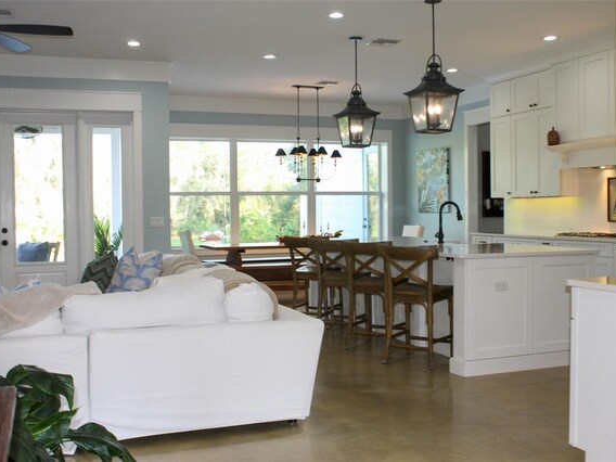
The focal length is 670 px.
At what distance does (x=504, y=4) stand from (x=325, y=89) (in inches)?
159

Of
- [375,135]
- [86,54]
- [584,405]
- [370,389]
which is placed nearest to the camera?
[584,405]

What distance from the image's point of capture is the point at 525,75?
776 cm

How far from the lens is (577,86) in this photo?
6.97 m

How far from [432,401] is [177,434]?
5.15 ft

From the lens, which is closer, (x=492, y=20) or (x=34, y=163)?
(x=492, y=20)

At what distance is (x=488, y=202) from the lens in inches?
370

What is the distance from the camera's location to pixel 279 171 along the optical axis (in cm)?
1049

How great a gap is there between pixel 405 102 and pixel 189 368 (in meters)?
8.00

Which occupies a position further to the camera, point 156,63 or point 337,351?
point 156,63

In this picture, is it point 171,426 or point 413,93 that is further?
point 413,93

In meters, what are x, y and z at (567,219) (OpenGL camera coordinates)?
(2.97, 0.13, -7.69)

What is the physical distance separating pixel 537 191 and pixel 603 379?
522 centimetres

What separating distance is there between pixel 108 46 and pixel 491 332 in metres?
4.45

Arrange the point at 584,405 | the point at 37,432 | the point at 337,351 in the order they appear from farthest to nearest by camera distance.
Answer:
the point at 337,351 → the point at 584,405 → the point at 37,432

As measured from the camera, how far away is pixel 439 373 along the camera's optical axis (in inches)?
190

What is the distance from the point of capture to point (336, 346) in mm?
5764

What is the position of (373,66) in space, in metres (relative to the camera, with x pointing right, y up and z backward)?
(0.75, 1.87, -7.64)

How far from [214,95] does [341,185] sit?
2.57 meters

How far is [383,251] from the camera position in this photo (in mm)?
4978

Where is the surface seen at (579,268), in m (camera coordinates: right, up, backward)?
(2.05, -0.28, -5.09)

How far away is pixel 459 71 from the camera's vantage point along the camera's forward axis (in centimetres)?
799

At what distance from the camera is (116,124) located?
7222 millimetres
